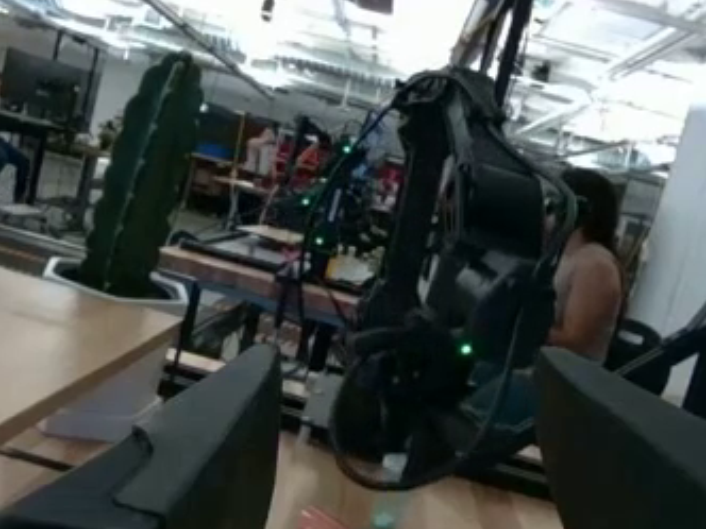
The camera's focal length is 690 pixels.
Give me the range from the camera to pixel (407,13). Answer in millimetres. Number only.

5064

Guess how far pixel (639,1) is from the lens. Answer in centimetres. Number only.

439.6

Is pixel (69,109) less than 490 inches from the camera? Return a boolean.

True

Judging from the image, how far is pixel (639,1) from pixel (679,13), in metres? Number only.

0.272

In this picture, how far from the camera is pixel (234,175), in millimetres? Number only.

5070

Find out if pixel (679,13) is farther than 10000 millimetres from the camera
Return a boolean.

False

